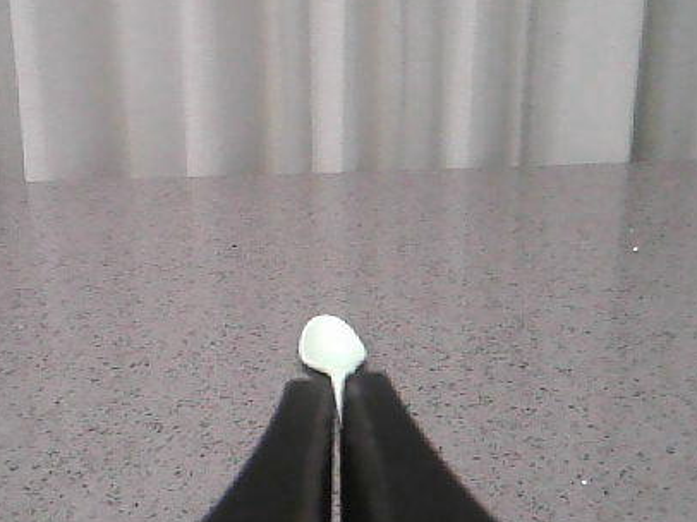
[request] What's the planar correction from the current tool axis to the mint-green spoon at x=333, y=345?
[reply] 5 millimeters right, 141 millimeters down
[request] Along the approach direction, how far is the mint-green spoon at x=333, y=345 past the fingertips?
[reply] 264 millimeters
